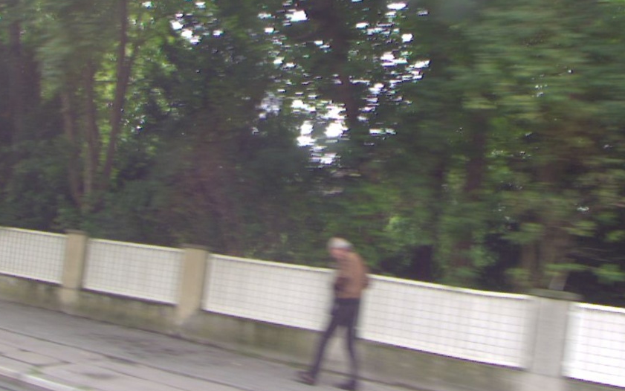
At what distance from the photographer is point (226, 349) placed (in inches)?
446

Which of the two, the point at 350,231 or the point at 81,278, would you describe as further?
the point at 81,278

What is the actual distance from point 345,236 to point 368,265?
1792 millimetres

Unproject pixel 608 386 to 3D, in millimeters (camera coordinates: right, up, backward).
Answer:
(3568, -2232, -8929)

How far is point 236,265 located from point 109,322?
8.83 ft

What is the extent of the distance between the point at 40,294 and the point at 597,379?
387 inches

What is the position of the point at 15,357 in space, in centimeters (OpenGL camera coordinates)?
(-370, -194, -880)

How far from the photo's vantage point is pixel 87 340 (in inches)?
416

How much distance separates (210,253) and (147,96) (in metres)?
6.88

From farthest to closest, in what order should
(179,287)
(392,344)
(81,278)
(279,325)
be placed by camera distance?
(81,278) → (179,287) → (279,325) → (392,344)

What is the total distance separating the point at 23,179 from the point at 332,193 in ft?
22.0

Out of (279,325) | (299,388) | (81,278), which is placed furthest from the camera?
(81,278)

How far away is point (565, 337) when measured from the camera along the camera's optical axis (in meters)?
9.13

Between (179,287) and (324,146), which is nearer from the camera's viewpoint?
(324,146)

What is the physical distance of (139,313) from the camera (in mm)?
12388

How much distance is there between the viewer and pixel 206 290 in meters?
11.9

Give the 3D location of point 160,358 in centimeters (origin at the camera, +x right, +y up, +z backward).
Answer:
(-209, -215, -979)

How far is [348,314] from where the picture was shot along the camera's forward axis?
912 centimetres

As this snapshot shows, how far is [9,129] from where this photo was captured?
14975 millimetres

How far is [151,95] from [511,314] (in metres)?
11.7

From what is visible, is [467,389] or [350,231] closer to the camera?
[467,389]

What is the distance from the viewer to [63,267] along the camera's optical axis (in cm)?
1364

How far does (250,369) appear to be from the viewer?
32.2 feet
